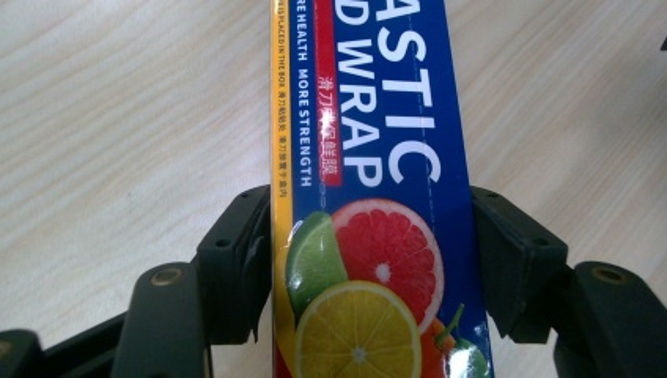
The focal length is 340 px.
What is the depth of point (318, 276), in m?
0.073
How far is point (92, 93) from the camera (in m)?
0.132
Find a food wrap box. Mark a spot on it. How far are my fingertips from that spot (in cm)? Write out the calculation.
Where the fingertips would meet: pixel (362, 211), depth ≈ 11.4 cm
Food wrap box: pixel (381, 314), depth ≈ 7.2 cm
Forward = object depth - fingertip depth = 7.2 - 11.4 = -4.2 cm
Right of the fingertips ≈ 0.0 cm
Down from the fingertips ≈ 1.9 cm
Total distance = sqrt(forward^2 + right^2 + down^2) = sqrt((-4.2)^2 + 0.0^2 + 1.9^2) = 4.6 cm
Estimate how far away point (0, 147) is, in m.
0.123
